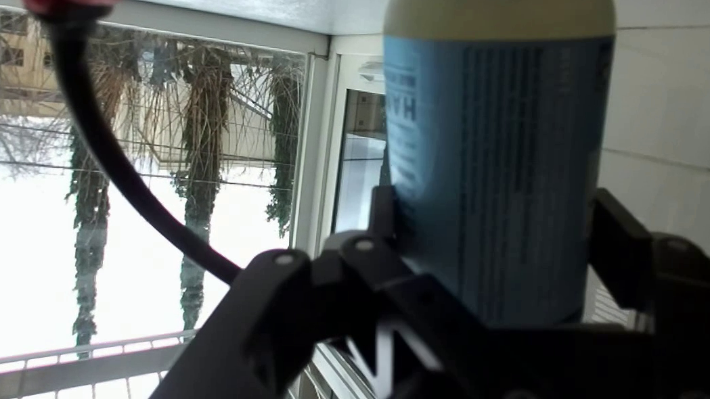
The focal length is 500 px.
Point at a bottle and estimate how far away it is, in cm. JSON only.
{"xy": [500, 134], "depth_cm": 12.1}
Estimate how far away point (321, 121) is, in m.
0.572
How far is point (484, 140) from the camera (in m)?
0.122
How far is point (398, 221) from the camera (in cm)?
14.1
